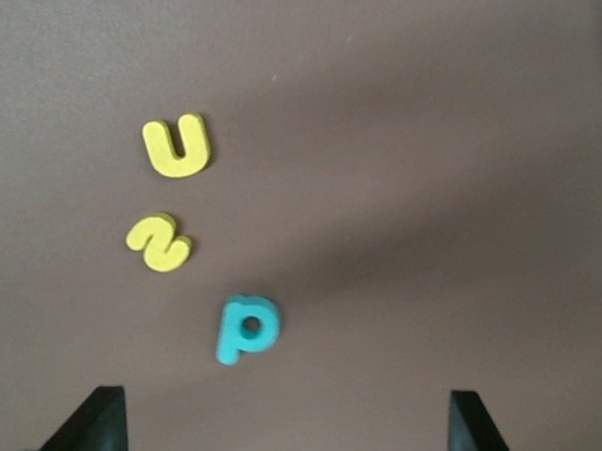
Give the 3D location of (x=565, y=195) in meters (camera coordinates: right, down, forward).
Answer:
(0.118, -0.013, 0.240)

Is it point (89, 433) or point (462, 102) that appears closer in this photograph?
point (89, 433)

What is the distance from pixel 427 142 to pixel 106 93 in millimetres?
133

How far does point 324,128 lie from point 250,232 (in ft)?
0.183

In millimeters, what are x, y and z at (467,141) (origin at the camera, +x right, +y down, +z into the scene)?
(71, -36, 232)

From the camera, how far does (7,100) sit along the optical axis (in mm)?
225

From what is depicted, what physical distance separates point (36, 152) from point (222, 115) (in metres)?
0.078

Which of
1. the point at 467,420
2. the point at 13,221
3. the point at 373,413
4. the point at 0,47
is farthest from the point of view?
the point at 373,413

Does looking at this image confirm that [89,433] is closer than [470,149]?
Yes

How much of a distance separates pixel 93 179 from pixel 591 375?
251 millimetres

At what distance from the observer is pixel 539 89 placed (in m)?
0.225

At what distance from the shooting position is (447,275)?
0.826ft

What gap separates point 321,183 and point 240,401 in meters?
0.114

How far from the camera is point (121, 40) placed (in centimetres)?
21.8

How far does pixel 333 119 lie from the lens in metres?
0.229

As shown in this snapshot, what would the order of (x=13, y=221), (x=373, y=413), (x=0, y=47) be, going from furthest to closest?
1. (x=373, y=413)
2. (x=13, y=221)
3. (x=0, y=47)

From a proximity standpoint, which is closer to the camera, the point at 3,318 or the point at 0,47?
the point at 0,47

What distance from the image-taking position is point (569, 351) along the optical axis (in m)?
0.265

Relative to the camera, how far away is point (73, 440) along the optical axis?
126mm

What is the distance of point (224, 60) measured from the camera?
22.1 centimetres

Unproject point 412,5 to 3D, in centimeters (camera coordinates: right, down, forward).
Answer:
(4.4, -8.8, 21.5)

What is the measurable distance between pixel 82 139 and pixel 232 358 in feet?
0.377

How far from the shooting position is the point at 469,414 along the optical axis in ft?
0.432
